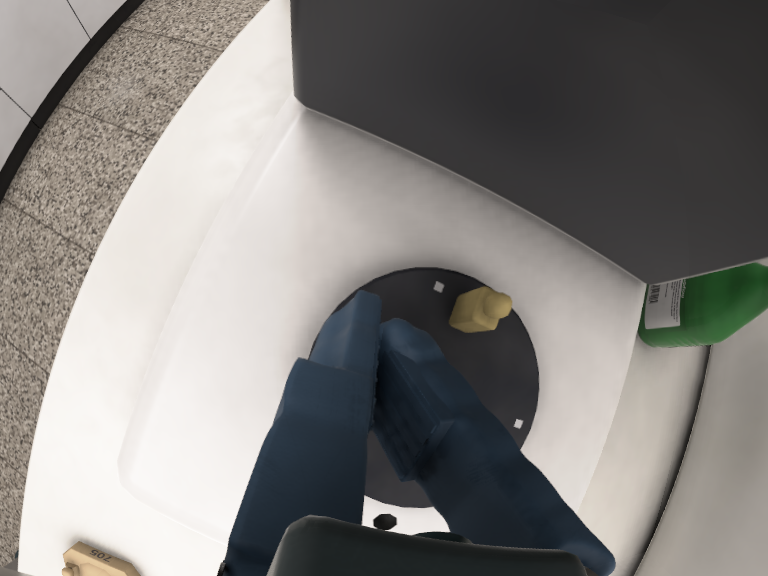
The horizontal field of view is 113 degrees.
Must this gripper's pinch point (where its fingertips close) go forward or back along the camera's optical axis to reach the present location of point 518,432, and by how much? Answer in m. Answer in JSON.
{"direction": "forward", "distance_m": 0.031}

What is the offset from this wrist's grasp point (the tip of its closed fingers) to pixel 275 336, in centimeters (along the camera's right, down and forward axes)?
(-4.7, 0.6, 3.3)

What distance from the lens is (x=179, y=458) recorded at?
16.4cm

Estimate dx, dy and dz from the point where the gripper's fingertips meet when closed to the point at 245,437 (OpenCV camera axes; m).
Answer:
(-0.062, 0.056, 0.023)

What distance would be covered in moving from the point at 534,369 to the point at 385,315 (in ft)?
0.272

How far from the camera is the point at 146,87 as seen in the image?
1.161 m

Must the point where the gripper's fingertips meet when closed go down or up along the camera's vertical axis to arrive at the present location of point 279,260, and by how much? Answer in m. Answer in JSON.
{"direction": "up", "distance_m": 0.031}

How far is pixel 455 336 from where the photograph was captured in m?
0.183

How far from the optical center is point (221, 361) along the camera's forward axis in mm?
176

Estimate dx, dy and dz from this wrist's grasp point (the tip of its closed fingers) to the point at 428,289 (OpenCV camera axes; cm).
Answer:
(2.6, -1.7, 3.4)

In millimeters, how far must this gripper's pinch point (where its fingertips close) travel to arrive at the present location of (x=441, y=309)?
48

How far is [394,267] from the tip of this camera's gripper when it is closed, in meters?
0.056

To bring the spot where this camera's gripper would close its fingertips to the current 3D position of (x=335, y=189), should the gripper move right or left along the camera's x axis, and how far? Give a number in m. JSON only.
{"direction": "left", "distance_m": 0.020}

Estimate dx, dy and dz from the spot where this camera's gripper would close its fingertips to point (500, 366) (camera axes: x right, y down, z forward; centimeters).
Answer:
(6.3, 2.2, 3.5)

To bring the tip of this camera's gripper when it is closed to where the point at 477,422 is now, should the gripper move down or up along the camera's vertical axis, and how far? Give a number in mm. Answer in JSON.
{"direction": "down", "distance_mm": 18}

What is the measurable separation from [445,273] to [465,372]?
0.160ft

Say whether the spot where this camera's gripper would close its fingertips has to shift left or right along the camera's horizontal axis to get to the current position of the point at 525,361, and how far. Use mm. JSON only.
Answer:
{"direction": "right", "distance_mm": 78}

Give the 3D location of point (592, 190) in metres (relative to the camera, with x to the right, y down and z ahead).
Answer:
(0.097, -0.046, 0.160)

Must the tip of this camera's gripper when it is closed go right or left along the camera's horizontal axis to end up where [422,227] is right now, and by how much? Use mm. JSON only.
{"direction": "right", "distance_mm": 26}

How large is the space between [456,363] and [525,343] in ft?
0.129
